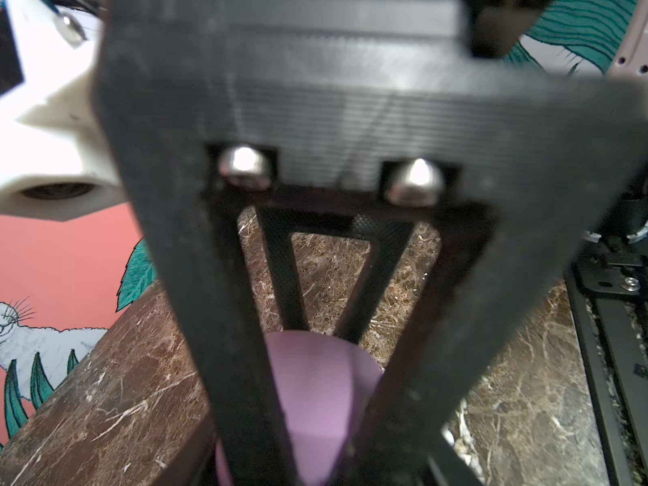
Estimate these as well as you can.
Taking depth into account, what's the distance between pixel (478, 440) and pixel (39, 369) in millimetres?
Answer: Just about 676 millimetres.
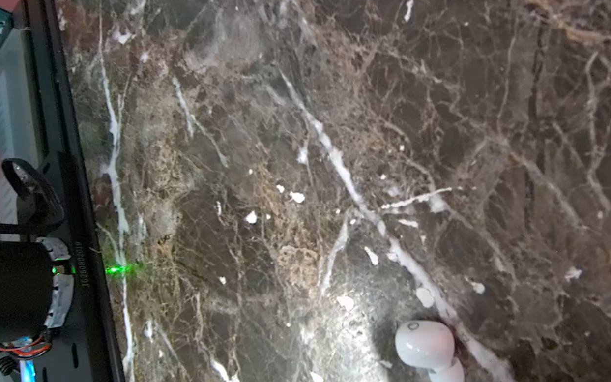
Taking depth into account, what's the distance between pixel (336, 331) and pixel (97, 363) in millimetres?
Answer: Just about 176 millimetres.
